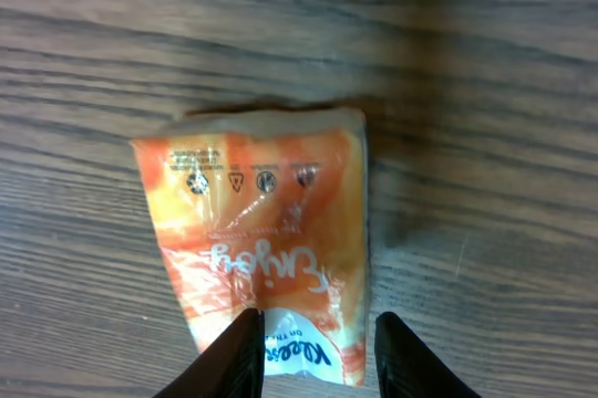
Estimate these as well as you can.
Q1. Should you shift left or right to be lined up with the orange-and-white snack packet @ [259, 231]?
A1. left

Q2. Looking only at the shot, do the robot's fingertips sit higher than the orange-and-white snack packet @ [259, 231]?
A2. no

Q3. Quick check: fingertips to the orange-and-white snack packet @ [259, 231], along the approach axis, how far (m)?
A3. 0.005

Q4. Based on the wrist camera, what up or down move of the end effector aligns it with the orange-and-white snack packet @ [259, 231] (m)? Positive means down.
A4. -0.027

